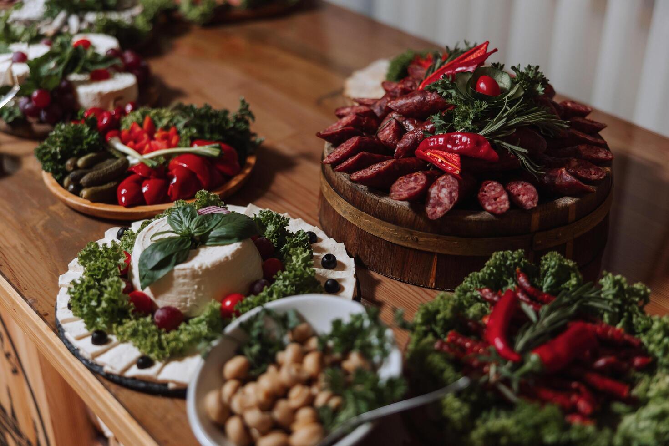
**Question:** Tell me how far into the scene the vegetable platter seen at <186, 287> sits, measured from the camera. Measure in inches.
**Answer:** around 40.3 inches

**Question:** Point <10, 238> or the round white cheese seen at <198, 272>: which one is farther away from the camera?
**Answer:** point <10, 238>

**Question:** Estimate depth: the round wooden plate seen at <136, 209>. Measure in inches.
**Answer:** around 49.2 inches

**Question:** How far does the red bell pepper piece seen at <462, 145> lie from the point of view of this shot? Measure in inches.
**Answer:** around 42.2 inches

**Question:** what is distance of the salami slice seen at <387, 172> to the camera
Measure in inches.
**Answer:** around 43.1 inches

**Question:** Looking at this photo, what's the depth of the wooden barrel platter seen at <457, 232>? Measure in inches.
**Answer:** around 42.3 inches

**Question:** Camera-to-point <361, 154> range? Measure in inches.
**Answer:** around 44.1 inches

